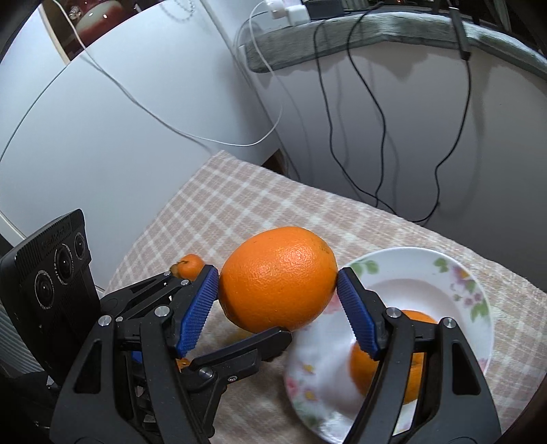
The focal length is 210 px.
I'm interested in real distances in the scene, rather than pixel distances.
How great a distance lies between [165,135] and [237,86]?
0.208 metres

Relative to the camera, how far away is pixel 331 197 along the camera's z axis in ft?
0.862

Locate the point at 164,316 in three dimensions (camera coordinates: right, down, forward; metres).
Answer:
(-0.044, 0.040, 0.068)

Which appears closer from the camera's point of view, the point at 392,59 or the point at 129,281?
the point at 392,59

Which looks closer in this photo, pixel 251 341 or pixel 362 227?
pixel 251 341

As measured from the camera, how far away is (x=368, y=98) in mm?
291

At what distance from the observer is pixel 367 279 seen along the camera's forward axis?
0.165 m

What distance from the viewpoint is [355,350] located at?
0.114 meters

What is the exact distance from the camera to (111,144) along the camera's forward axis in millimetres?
297

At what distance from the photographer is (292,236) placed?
0.118 metres

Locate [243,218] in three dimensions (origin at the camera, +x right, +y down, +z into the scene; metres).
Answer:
(-0.045, 0.004, 0.300)

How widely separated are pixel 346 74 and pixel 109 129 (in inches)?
17.24

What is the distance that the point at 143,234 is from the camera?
395 millimetres

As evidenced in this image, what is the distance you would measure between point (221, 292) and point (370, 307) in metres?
0.080

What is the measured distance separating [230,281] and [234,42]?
0.507 metres

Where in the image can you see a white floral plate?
(455, 290)

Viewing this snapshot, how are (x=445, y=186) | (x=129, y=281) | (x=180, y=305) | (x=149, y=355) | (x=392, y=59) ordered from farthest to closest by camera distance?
(x=129, y=281) → (x=445, y=186) → (x=392, y=59) → (x=180, y=305) → (x=149, y=355)

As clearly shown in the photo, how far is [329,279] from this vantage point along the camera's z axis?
0.358 ft
